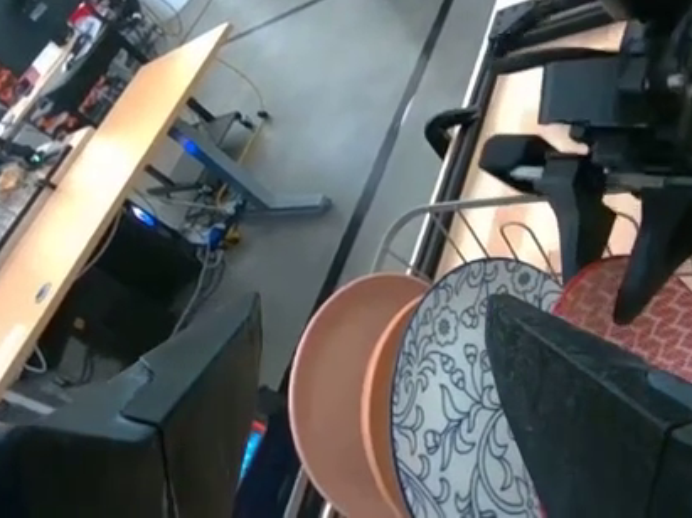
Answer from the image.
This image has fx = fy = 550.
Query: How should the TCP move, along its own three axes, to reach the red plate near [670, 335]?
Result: Right: 206 mm, down: 129 mm, forward: 200 mm.
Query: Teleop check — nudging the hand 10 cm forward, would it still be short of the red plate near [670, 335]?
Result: Yes.
